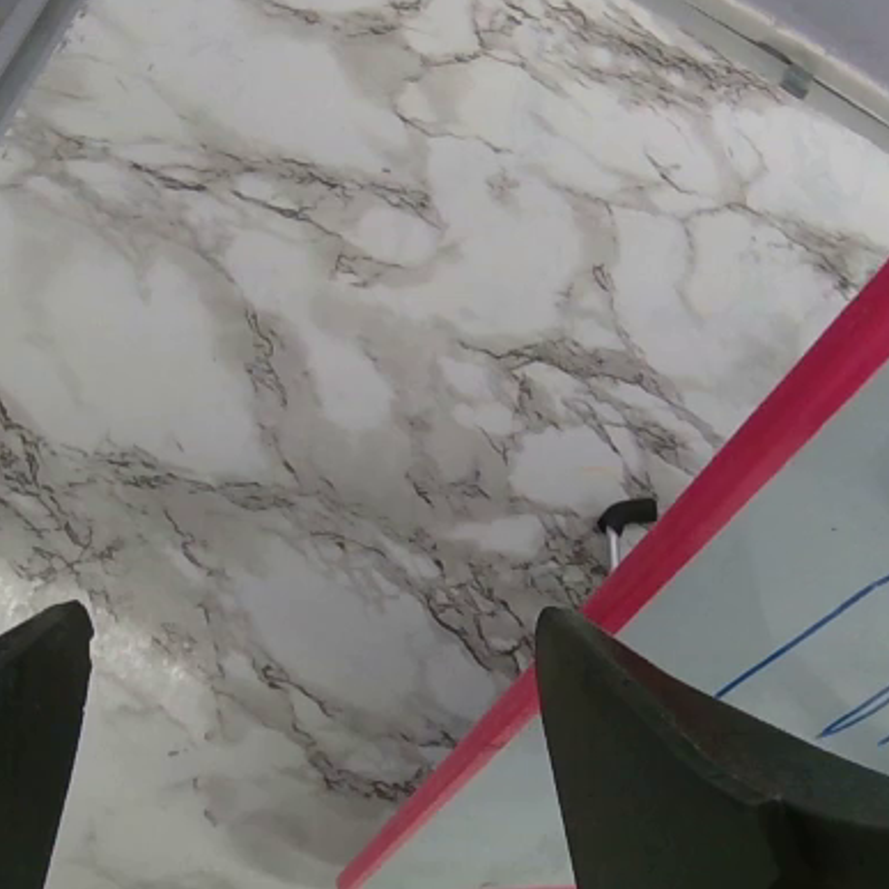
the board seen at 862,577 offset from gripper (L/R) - Right 8.8 centimetres
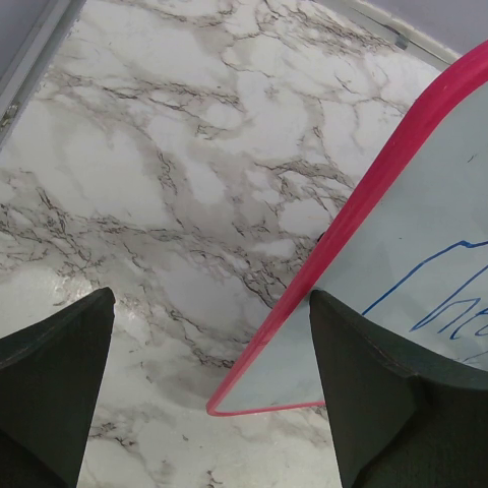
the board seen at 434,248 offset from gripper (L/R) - Right 7.6 centimetres
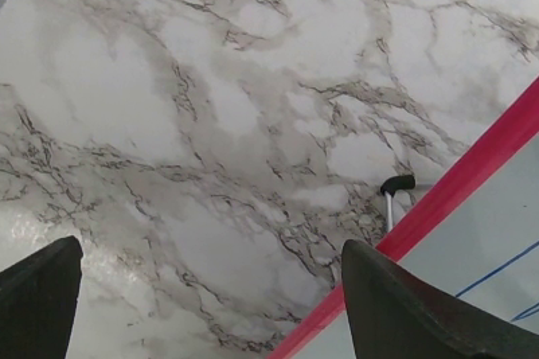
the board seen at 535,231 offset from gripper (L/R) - Right 8.7 centimetres
